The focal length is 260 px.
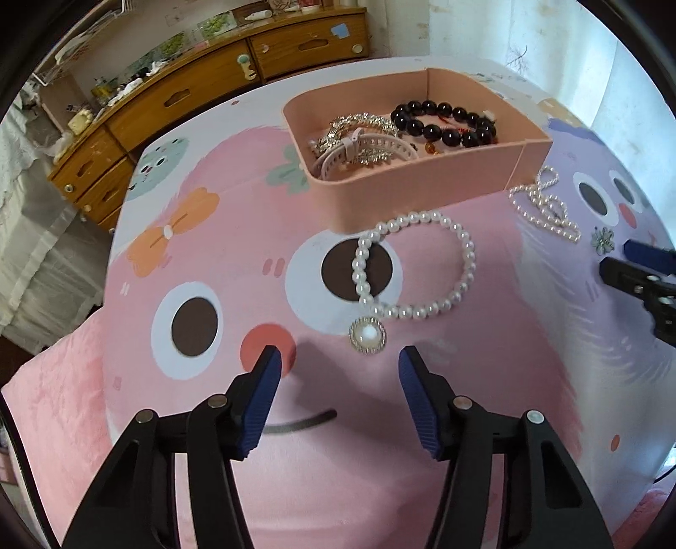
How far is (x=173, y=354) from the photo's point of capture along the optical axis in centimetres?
14.6

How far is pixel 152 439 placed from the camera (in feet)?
0.171

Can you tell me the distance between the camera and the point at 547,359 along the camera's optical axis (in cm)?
11.0

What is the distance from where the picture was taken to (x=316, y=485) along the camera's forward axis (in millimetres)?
106

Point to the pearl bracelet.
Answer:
(416, 270)

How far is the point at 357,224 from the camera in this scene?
15.1 centimetres

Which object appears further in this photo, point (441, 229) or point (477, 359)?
point (441, 229)

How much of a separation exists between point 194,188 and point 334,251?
16.3 centimetres

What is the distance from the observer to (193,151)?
24.3cm

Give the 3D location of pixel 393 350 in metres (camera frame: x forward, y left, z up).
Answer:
(0.129, -0.029, -0.033)

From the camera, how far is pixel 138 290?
6.83 inches

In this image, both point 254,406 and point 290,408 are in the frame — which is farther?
point 290,408

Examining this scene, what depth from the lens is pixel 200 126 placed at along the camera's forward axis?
272 mm

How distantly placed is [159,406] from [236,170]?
0.668 feet

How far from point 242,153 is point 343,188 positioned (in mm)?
159

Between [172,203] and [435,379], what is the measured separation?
259mm

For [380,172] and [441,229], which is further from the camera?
[441,229]

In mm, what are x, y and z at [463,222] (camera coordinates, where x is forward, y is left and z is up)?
(152, -83, 42)

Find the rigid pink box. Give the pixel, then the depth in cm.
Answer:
(423, 186), 13.6 cm
